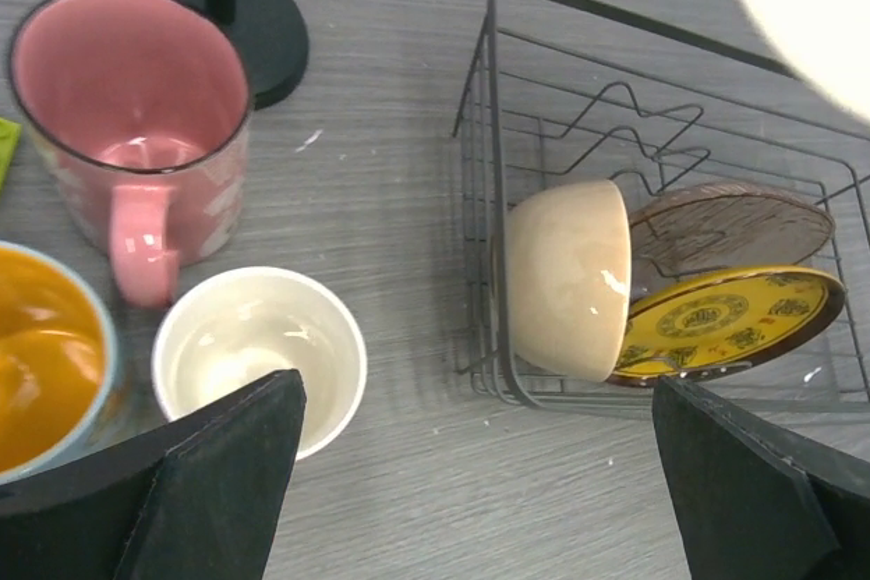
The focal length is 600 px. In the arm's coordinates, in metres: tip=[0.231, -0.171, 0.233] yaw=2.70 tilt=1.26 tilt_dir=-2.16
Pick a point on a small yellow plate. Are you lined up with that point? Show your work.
Small yellow plate: pixel (735, 315)
Where the gripper would land if lowered straight down: (321, 471)
Offset right in the picture ~ 0.221 m
Offset up in the picture ~ 0.091 m
Picture right, in the arm's axes = (cos(yaw), sin(yaw)) = (cos(2.70), sin(2.70)) = (-0.904, 0.427)
Picture up, in the arm's axes = (-sin(yaw), cos(yaw)) = (-0.427, -0.904)
Move = offset right * picture right + offset up * picture up = 0.221 * (-0.904, 0.427) + 0.091 * (-0.427, -0.904) = (-0.239, 0.012) m
Target = tip + move = (0.231, -0.171) + (-0.239, 0.012) = (-0.008, -0.159) m
Distance to move = sqrt((-0.239)**2 + 0.012**2) = 0.239 m
Lined up (within 0.02 m)? 0.239 >= 0.02, so no
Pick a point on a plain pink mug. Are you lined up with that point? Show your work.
Plain pink mug: pixel (127, 69)
Where the gripper would land if lowered straight down: (321, 471)
Offset right in the picture ~ -0.119 m
Offset up in the picture ~ 0.168 m
Picture right, in the arm's axes = (cos(yaw), sin(yaw)) = (cos(2.70), sin(2.70)) = (-0.904, 0.427)
Picture up, in the arm's axes = (-sin(yaw), cos(yaw)) = (-0.427, -0.904)
Move = offset right * picture right + offset up * picture up = -0.119 * (-0.904, 0.427) + 0.168 * (-0.427, -0.904) = (0.036, -0.203) m
Target = tip + move = (0.231, -0.171) + (0.036, -0.203) = (0.267, -0.374) m
Distance to move = sqrt(0.036**2 + (-0.203)**2) = 0.206 m
Lined up (within 0.02 m)? 0.206 >= 0.02, so no
